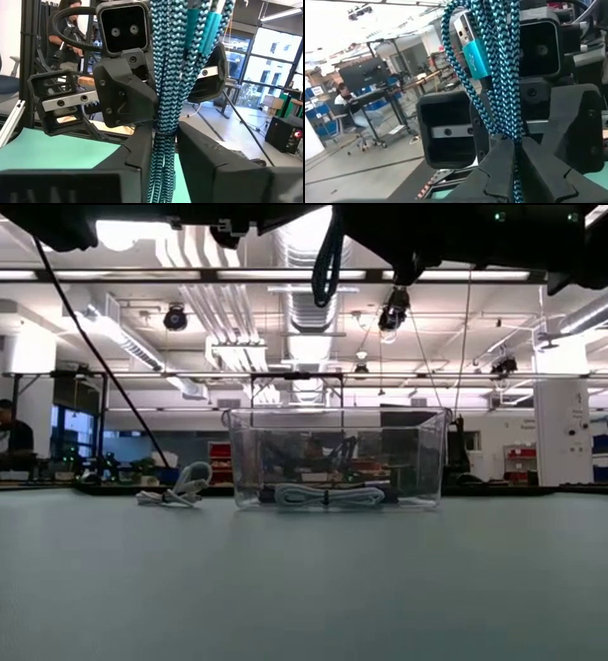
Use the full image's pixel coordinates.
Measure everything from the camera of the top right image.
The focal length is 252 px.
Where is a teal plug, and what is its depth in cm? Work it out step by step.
Location: (474, 53)
Opposite edges: (461, 16), (484, 77)
Apparent size = sqrt((484 - 461)^2 + (77 - 16)^2) = 65 px
Actual size: about 2.8 cm
Depth = focal length * actual size / apparent size = 252 * 2.8 / 65 = 10.9 cm
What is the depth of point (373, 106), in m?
4.816
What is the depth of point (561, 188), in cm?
6.2
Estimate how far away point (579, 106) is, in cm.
16.1
